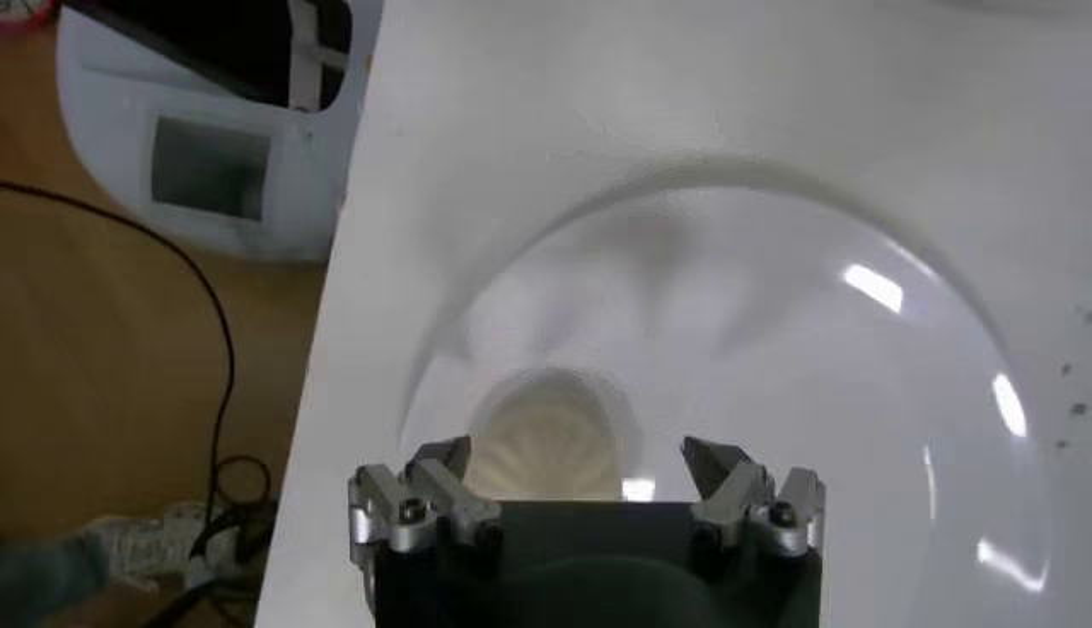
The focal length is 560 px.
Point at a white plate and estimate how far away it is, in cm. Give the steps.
Location: (782, 340)
Opposite edges: (493, 280), (1046, 504)
Apparent span = √((1046 − 493)² + (504 − 280)²) = 597 px
Actual span ≈ 29.7 cm
Depth = focal length × actual span / apparent span = 560 × 29.7 / 597 = 27.9 cm
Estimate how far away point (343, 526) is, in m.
0.29
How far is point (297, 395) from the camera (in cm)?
100.9
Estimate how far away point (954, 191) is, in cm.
29.5
